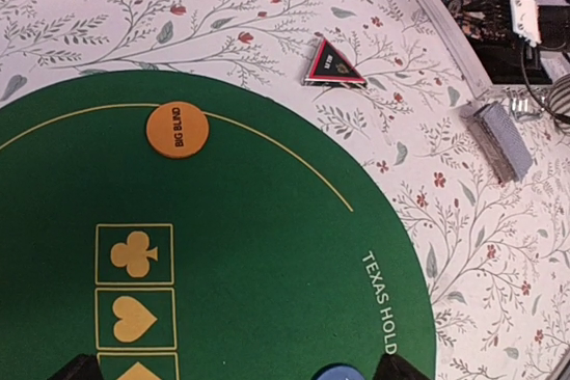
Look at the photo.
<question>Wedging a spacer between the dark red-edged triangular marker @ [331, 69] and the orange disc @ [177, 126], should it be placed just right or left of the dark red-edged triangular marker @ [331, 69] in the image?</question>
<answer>left</answer>
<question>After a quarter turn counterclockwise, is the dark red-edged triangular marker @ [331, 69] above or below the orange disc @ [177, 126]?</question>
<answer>above</answer>
